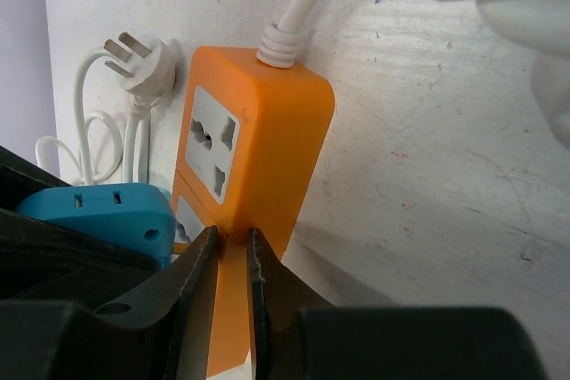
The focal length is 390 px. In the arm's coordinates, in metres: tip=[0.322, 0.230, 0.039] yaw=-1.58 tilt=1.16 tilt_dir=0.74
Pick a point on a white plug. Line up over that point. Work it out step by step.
White plug: pixel (144, 62)
Where the gripper would land: (233, 237)
Gap right in the image ≈ -0.096 m
Gap up in the image ≈ 0.077 m
Image right, in the arm's axes = (cos(yaw), sin(yaw)) = (cos(-1.58), sin(-1.58)) = (-0.009, -1.000)
Image up, in the arm's axes = (-sin(yaw), cos(yaw)) = (1.000, -0.009)
Move = gap right · image right + gap up · image up = -0.096 · (-0.009, -1.000) + 0.077 · (1.000, -0.009) = (0.078, 0.095) m
Goal = tip + move = (0.322, 0.230) + (0.078, 0.095) = (0.400, 0.325) m
Length of the move = √(0.078² + 0.095²) = 0.123 m
Lined up before moving (within 0.02 m)? 0.123 ≥ 0.02, so no
